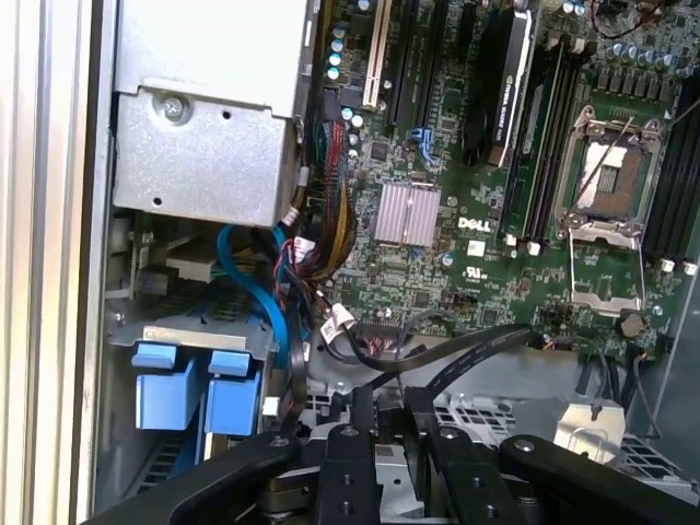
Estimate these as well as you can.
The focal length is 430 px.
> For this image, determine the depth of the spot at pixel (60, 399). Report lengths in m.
around 0.170 meters
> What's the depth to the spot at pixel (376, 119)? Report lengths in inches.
around 12.1 inches
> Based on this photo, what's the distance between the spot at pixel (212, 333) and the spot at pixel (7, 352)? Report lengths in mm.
around 74 millimeters
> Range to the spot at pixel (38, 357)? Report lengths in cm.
around 16.4 centimeters
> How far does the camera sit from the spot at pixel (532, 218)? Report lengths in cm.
around 32.5 centimeters
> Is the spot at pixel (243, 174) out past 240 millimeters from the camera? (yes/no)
no
